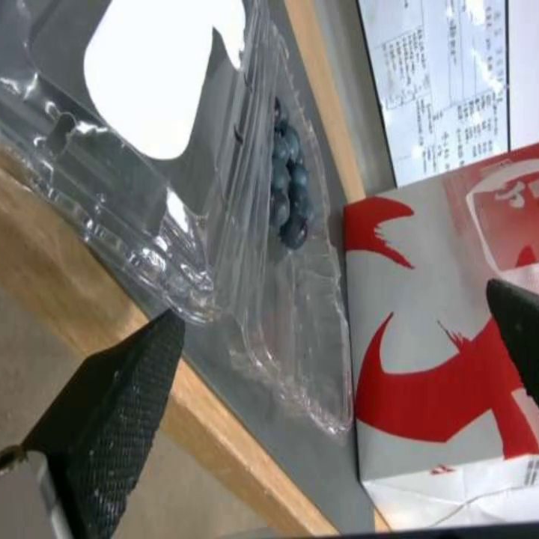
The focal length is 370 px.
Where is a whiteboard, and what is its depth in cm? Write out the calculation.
Pixel: (436, 51)
Edge pixels: (377, 93), (507, 67)
Span in the image = sqrt((507 - 377)**2 + (93 - 67)**2) = 133 px
Actual span ~ 89.0 cm
Distance from the camera = focal length * actual span / span in the image = 370 * 89.0 / 133 = 247.6 cm
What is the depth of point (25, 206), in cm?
9.5
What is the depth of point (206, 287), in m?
0.163
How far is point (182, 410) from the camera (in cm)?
14.1
